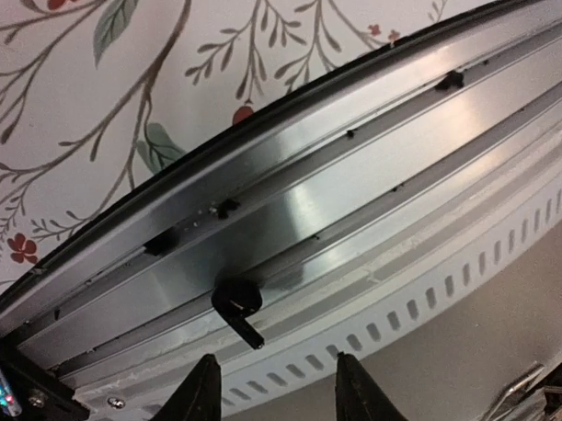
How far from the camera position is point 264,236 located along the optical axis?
0.106 m

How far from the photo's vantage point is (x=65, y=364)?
125mm

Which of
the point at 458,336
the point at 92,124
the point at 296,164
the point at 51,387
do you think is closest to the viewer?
the point at 92,124

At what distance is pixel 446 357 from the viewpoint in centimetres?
17.9

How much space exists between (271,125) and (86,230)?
0.073 metres

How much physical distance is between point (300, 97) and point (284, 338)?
0.100 m

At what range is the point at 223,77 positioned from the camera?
0.263 feet

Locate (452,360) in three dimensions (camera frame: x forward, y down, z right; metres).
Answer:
(0.185, 0.108, 0.123)

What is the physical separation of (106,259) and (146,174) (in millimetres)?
37

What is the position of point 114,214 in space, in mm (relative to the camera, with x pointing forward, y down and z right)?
(94, 1, -55)

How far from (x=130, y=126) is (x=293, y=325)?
0.100m

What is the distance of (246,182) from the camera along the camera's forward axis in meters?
0.097

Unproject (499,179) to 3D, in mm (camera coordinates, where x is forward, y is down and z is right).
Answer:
(115, -13, 97)

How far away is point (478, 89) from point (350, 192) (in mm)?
64

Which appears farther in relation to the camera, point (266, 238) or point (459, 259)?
point (459, 259)

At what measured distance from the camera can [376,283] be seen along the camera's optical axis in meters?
0.125

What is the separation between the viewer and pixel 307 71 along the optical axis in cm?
8.3

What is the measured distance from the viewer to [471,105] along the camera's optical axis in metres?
0.097

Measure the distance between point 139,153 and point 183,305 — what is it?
0.061 meters

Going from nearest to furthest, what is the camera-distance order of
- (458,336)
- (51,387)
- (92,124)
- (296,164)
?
(92,124) → (296,164) → (51,387) → (458,336)

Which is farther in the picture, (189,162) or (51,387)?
(51,387)

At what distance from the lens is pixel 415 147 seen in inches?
3.98
